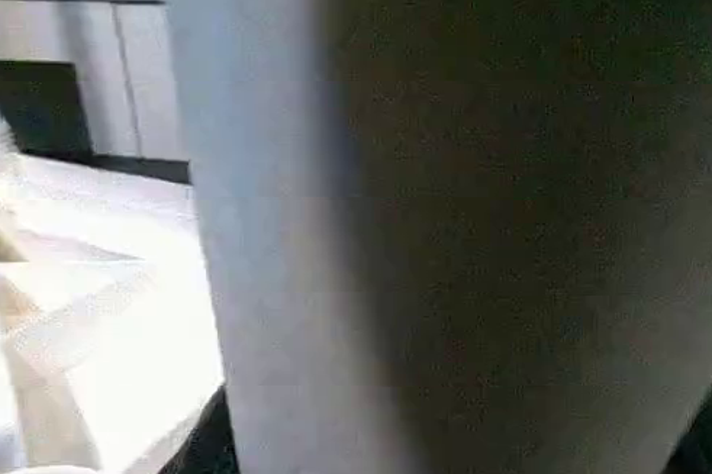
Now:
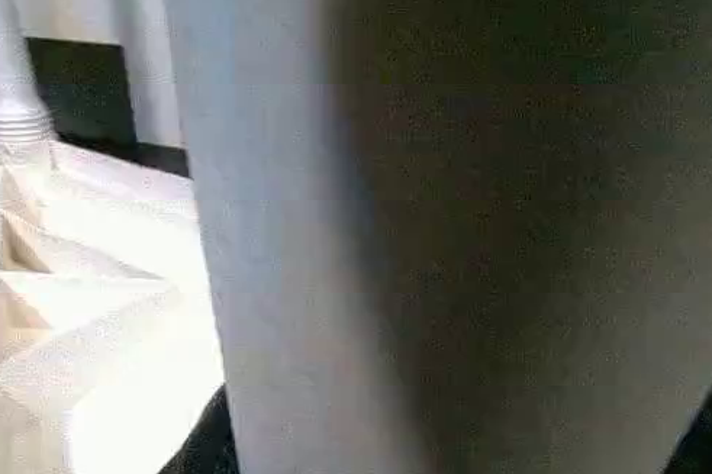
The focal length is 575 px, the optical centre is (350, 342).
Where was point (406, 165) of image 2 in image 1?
on the gripper
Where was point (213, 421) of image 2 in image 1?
on the gripper
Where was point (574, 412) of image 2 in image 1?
on the gripper
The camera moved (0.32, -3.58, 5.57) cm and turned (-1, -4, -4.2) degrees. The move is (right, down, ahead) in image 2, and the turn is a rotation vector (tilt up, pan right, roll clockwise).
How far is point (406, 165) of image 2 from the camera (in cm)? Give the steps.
Match in image 1: it moves with the camera, so can't triangulate
Depth ≈ 3.8 cm
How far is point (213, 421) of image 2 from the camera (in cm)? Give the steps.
Match in image 1: it moves with the camera, so can't triangulate
Depth ≈ 8.6 cm
